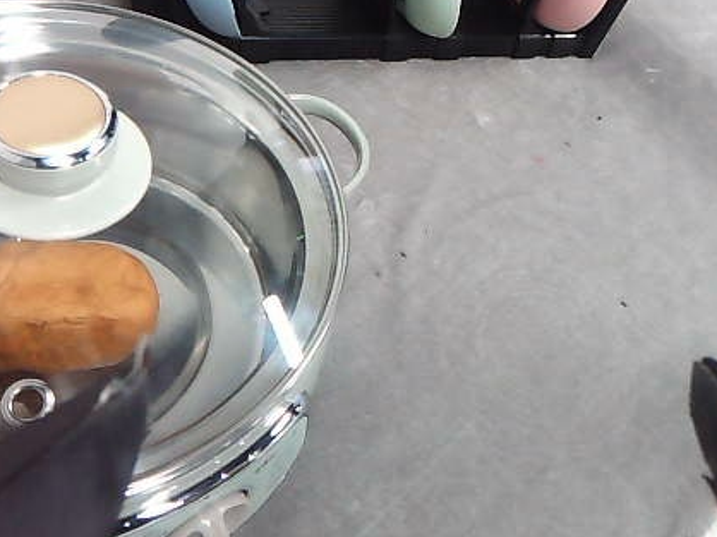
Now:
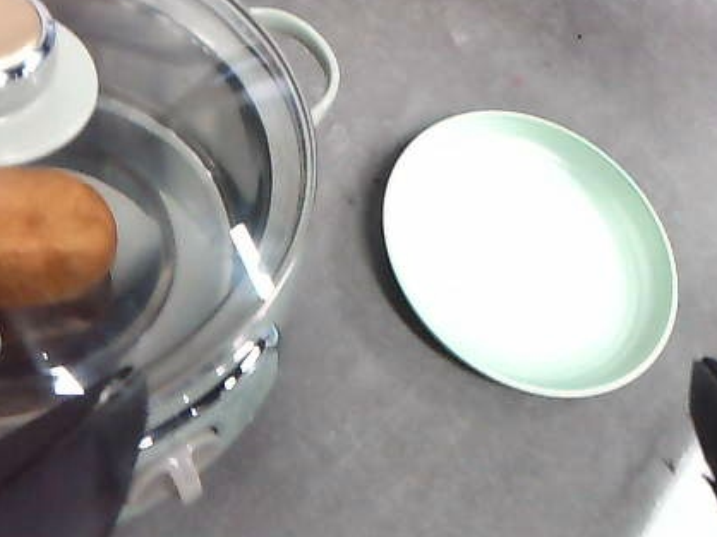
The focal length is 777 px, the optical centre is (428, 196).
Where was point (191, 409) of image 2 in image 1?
[221, 472]
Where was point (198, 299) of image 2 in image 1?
[230, 367]
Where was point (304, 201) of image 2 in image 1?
[335, 272]
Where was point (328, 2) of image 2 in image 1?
[359, 86]
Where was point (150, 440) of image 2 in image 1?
[181, 498]
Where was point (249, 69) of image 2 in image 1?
[286, 150]
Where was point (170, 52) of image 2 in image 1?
[215, 135]
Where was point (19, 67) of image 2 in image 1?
[84, 152]
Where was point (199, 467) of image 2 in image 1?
[230, 528]
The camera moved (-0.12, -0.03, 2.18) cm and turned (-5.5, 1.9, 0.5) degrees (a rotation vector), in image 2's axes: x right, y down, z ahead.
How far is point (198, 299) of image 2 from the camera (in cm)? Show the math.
In image 1: (230, 367)
Lens distortion: small
Without the rotation = (230, 367) rotated by (5.5, -1.9, -0.5) degrees = (207, 293)
Shift in x = 207 - 198 = 9 px, too small to triangulate
Depth ≈ 39.3 cm
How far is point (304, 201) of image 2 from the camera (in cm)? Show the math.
In image 1: (335, 272)
Lens distortion: small
Without the rotation = (335, 272) rotated by (5.5, -1.9, -0.5) degrees = (310, 198)
Shift in x = 310 - 304 = 6 px, too small to triangulate
Depth ≈ 32.9 cm
